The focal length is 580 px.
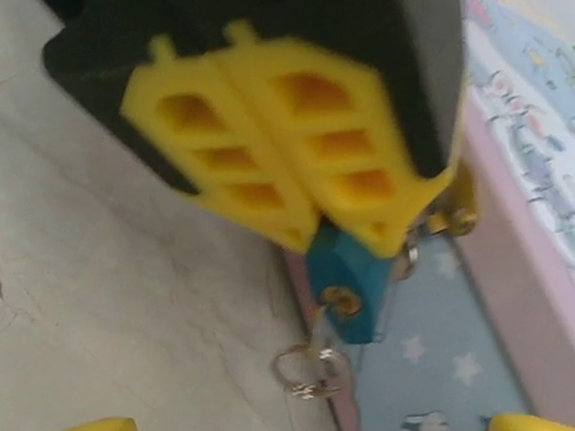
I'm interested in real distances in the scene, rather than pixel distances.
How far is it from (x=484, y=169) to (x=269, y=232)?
5.0cm

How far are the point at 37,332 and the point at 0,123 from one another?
6.4 cm

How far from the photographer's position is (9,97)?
0.564ft

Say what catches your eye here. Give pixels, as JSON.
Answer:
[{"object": "small silver ring", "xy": [308, 373]}]

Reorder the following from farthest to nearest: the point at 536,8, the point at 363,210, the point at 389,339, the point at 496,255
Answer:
the point at 536,8
the point at 389,339
the point at 496,255
the point at 363,210

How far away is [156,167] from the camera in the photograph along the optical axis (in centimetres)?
10.0

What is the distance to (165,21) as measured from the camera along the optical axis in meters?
0.071

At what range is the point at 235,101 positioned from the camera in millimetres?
80

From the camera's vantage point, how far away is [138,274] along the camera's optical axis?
16.1 centimetres

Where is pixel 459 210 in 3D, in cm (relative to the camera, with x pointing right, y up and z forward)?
(3.7, 0.1, 12.3)

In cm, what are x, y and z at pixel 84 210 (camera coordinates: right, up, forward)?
(-5.7, 0.1, 16.4)

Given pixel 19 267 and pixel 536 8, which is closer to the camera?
pixel 19 267

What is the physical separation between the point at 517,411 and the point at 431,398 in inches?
0.84

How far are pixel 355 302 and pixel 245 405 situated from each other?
0.059 meters

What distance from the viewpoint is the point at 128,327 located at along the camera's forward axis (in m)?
0.150

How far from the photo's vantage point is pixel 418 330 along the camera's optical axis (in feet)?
0.447

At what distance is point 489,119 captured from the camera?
0.140 metres

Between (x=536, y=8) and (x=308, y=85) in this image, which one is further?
(x=536, y=8)
